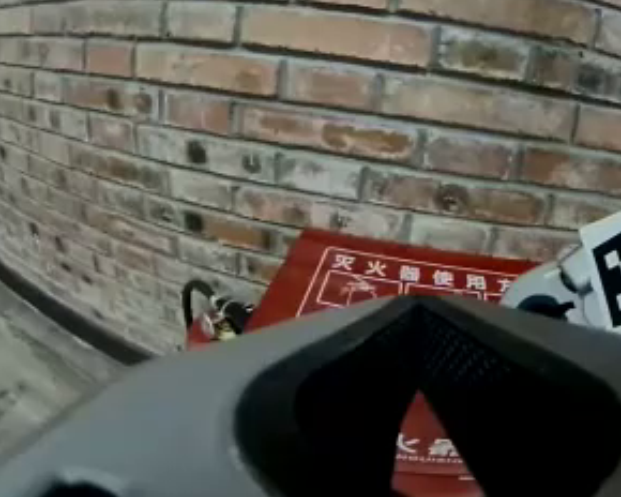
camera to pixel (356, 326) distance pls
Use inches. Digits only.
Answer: 3.8
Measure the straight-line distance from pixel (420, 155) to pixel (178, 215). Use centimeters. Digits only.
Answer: 39.1
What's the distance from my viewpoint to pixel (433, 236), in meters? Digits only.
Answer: 0.413
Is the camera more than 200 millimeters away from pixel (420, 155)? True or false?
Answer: True
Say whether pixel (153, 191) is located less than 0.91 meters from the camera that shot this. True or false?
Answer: True
